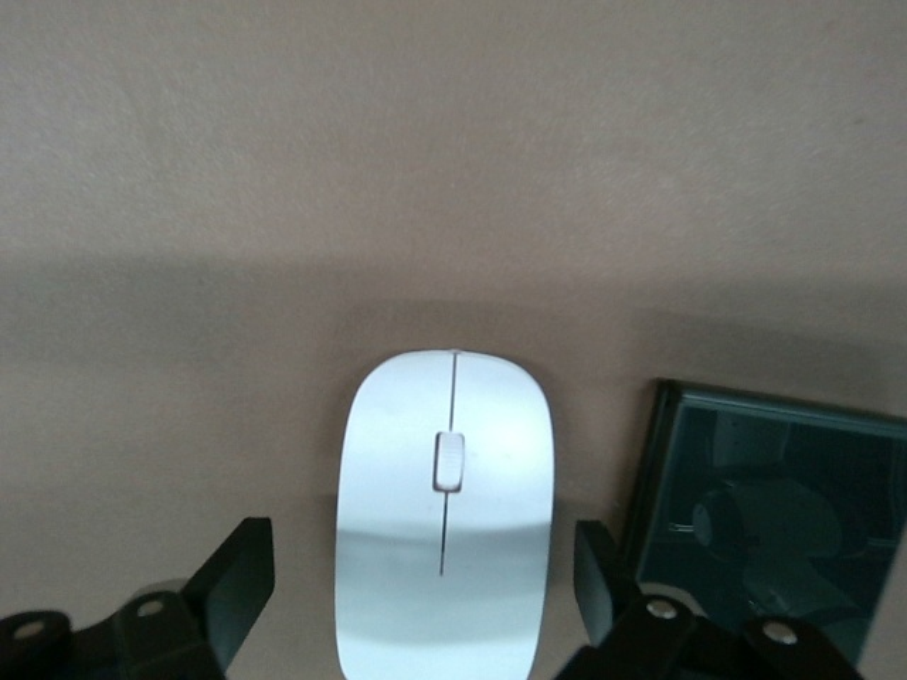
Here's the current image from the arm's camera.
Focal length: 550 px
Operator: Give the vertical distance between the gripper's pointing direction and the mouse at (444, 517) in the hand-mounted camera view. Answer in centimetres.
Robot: Go 2.0 centimeters up.
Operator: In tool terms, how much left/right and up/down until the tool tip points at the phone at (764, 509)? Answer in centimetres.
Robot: 9.5 centimeters to the right and 1.8 centimeters up to line up with the phone at (764, 509).
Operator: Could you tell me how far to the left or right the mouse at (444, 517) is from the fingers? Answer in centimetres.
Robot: Roughly 0.7 centimeters to the right.
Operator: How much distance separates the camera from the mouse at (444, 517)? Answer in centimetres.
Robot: Depth: 14.2 centimeters.
